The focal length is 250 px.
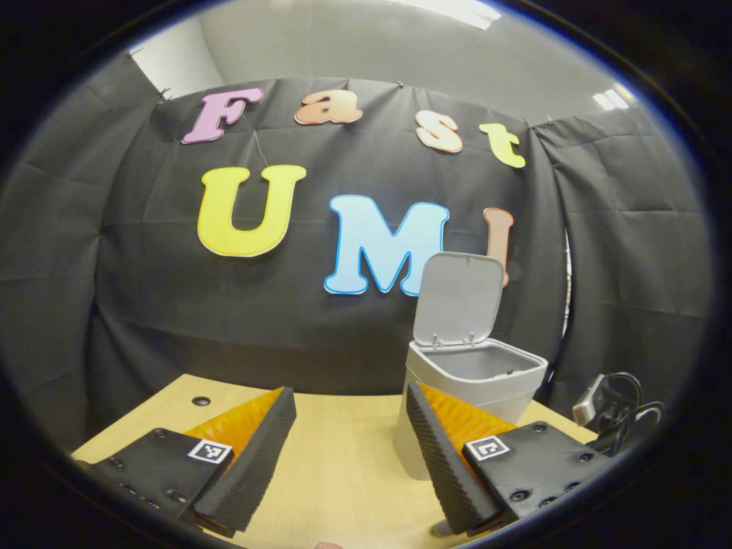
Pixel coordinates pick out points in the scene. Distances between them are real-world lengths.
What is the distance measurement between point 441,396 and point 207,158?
100.4cm

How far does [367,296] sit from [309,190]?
0.434m

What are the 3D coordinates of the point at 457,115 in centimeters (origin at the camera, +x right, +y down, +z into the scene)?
(46.9, -88.2, 89.5)

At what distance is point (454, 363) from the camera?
0.471 m

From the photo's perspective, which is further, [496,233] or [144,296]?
[496,233]

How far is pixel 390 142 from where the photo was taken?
2.651 ft

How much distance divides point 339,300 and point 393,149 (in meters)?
0.655

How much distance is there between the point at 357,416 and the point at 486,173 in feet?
3.782

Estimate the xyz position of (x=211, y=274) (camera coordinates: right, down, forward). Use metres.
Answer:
(-0.492, -0.003, 0.670)

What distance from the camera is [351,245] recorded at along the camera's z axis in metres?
0.744

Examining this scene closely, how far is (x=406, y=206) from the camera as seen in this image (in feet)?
2.644

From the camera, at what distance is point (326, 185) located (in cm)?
75.2

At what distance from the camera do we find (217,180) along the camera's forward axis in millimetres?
668

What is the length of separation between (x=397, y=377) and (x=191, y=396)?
708mm

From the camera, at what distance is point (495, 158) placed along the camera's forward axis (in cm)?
91.4

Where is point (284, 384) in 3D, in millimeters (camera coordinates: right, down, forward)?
(-268, 422, 714)

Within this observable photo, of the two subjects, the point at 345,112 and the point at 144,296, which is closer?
the point at 144,296

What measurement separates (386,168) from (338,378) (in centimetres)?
84.5

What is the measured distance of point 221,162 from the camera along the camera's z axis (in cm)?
67.9

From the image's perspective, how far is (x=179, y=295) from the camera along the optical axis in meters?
0.642
